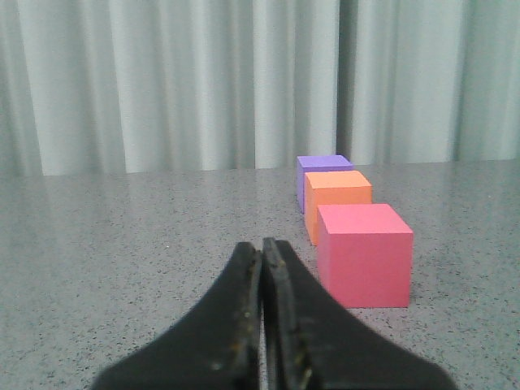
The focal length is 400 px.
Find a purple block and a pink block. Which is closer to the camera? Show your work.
Purple block: pixel (305, 162), depth ≈ 49.9 cm
Pink block: pixel (366, 247), depth ≈ 28.8 cm
Compare the depths: 28.8 < 49.9
Closer to the camera: pink block
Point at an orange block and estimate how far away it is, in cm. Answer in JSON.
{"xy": [345, 187], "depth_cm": 39.0}
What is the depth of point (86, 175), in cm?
70.6
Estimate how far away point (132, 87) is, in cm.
67.6
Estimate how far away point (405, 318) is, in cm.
28.7
